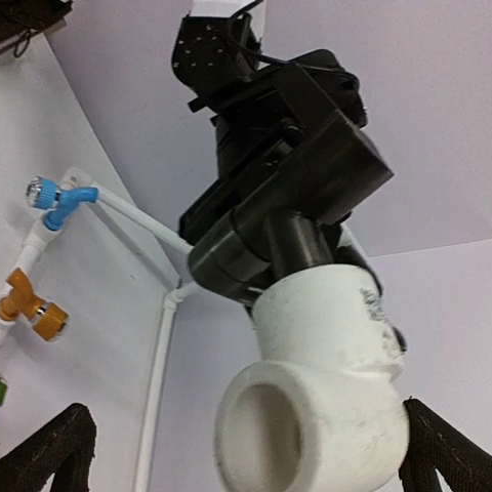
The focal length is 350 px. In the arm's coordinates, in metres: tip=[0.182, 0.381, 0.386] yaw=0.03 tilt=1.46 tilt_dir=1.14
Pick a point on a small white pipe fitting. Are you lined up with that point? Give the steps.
Small white pipe fitting: at (313, 420)
Going straight down, the gripper lands: left of the image
Error right in the image ≈ -0.038 m, after correcting for the viewing angle (in raw pixels, the point is right of the landing spot)
Error up in the image ≈ -0.006 m
Image right, in the arm's axes = (cos(yaw), sin(yaw)) = (cos(0.03), sin(0.03)) = (1.000, 0.030)
Image up, in the arm's axes = (-sin(yaw), cos(yaw)) = (-0.030, 1.000)
Move = error right · image right + error up · image up = -0.038 · (1.000, 0.030) + (-0.006) · (-0.030, 1.000) = (-0.038, -0.007) m
Target = tip + move = (0.182, 0.381) + (-0.038, -0.007) = (0.144, 0.374) m
Distance to move = √((-0.038)² + (-0.007)²) = 0.039 m
Lined up (within 0.02 m)? 0.039 ≥ 0.02, so no
